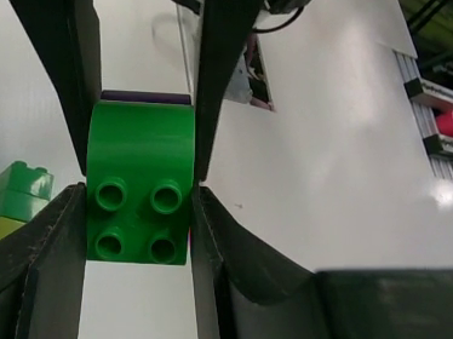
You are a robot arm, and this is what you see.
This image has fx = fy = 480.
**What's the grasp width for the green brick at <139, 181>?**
3.1 cm

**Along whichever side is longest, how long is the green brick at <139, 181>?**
It measures roughly 5.0 cm.

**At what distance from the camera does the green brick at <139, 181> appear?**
I'd estimate 14.1 cm.

